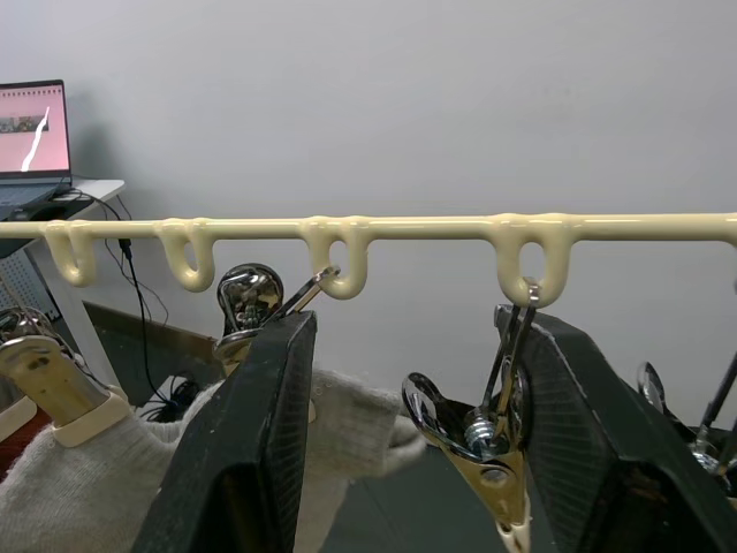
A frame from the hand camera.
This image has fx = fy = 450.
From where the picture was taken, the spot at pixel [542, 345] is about 8.2 centimetres away.
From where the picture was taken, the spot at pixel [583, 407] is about 6.6 centimetres away.
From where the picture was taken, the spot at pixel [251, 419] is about 6.4 centimetres away.
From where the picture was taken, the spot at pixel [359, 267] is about 11.0 centimetres away.
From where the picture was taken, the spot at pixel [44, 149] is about 100.0 centimetres away.
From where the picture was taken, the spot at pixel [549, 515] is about 7.5 centimetres away.
